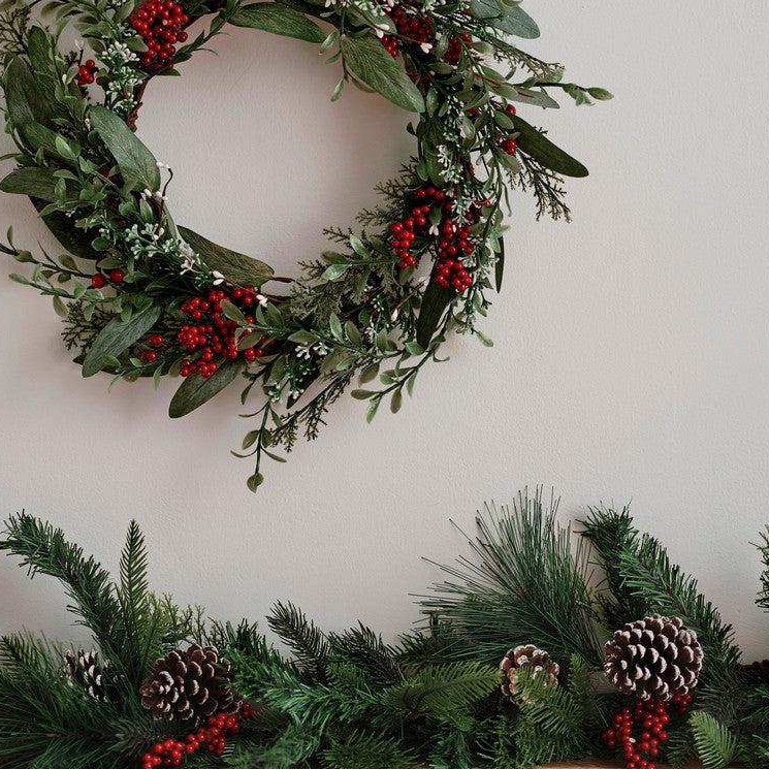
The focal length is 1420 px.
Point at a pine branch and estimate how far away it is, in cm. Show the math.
Pixel: (519, 586)
Opposite edges: (470, 543), (600, 652)
Size in the image = sqrt((600 - 470)^2 + (652 - 543)^2) = 170 px
Physical size: about 11.7 cm
Distance = focal length * physical size / size in the image = 1420 * 11.7 / 170 = 97.7 cm
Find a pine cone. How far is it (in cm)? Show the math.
Pixel: (653, 658)
Opposite edges: (605, 660), (703, 657)
Size in the image = sqrt((703 - 605)^2 + (660 - 657)^2) = 98 px
Physical size: about 6.4 cm
Distance = focal length * physical size / size in the image = 1420 * 6.4 / 98 = 92.7 cm
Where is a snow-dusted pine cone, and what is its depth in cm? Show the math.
Pixel: (189, 685)
Opposite edges: (139, 694), (231, 677)
Size in the image = sqrt((231 - 139)^2 + (694 - 677)^2) = 94 px
Physical size: about 6.2 cm
Distance = focal length * physical size / size in the image = 1420 * 6.2 / 94 = 93.7 cm
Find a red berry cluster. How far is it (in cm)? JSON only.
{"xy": [160, 21], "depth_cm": 94.8}
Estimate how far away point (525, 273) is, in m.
1.006
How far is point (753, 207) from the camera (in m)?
1.006
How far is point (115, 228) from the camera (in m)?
0.953
